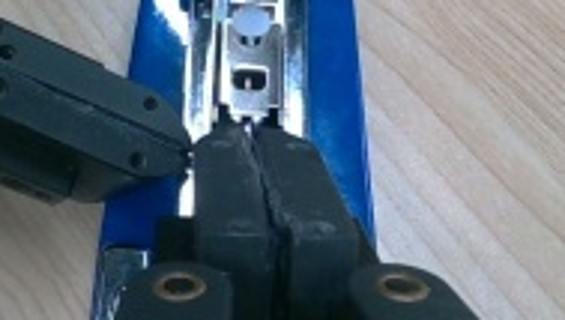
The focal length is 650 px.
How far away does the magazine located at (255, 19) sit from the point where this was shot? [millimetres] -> 111 millimetres
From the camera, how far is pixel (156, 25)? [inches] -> 5.7 inches
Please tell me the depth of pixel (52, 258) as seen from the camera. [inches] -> 5.4 inches
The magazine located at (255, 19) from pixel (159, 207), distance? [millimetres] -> 37 millimetres
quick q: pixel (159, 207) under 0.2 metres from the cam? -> yes
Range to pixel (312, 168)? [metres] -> 0.089 metres
